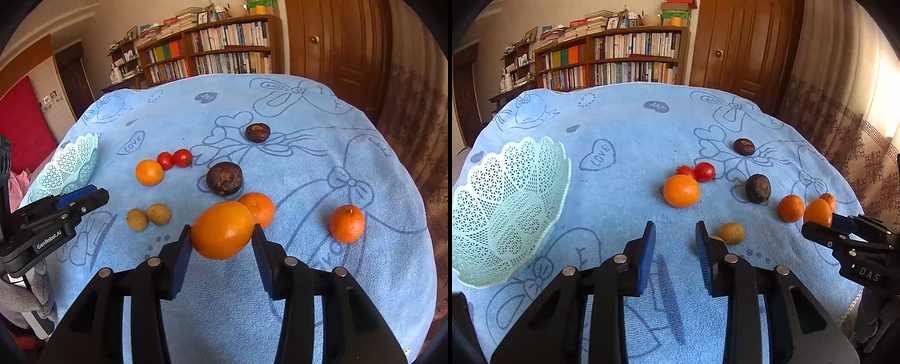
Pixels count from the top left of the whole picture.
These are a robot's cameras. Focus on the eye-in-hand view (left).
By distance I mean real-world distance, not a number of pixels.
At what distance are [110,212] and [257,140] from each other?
0.247 metres

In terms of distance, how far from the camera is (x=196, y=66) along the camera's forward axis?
4.439ft

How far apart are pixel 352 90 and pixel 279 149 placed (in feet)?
4.159

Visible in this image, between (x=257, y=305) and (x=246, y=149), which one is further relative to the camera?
(x=246, y=149)

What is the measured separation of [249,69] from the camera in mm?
1132

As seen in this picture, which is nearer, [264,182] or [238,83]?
[264,182]

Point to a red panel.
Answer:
(22,128)

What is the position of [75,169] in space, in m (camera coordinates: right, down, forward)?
(-0.358, -0.038, 0.303)

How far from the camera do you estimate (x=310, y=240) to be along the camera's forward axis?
0.150 m

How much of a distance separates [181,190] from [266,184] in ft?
0.359

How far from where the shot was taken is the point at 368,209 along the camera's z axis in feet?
0.476

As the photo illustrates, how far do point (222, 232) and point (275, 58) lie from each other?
4.300 feet

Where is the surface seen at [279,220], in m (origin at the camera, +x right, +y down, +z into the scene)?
(0.060, 0.038, 0.171)

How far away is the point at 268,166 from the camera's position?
227 millimetres

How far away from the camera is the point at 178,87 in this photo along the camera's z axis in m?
0.497

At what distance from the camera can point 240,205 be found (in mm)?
113

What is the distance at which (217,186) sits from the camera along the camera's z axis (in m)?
0.194

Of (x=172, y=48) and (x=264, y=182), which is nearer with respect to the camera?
(x=264, y=182)
